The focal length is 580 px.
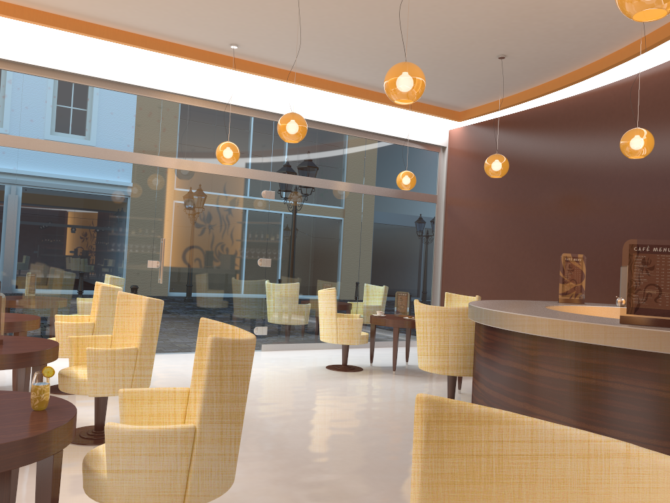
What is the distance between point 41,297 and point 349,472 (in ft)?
16.5

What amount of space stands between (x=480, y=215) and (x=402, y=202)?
4.30 ft

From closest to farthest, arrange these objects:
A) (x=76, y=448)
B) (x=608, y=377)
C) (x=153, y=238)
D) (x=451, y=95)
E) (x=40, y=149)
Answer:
(x=608, y=377) → (x=76, y=448) → (x=40, y=149) → (x=153, y=238) → (x=451, y=95)

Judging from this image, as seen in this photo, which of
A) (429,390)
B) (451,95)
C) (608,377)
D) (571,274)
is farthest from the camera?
(451,95)

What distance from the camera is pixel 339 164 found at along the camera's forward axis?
30.1 feet

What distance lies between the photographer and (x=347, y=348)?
7.42m

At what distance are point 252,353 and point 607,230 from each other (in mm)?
6123

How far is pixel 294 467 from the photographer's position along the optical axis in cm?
372

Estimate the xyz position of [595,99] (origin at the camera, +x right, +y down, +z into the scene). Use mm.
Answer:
(3394, -1985, 7571)

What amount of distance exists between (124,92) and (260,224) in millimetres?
2520

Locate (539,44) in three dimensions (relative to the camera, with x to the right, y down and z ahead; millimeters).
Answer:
(2379, -2402, 6752)

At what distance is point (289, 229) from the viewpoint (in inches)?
344

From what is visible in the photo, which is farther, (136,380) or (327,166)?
(327,166)

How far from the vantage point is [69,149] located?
7.17 metres

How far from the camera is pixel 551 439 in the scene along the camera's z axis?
1.26 m

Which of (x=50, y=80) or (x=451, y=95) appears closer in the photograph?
(x=50, y=80)

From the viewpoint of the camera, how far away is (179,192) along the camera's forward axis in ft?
25.8

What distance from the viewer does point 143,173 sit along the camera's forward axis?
25.1ft

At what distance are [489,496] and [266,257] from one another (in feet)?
24.2

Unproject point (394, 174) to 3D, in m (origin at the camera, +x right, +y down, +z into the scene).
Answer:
(1.00, -1.29, 9.72)

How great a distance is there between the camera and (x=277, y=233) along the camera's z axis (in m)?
8.63

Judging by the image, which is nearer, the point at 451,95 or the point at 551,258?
the point at 551,258

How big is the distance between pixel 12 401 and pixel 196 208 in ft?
19.0
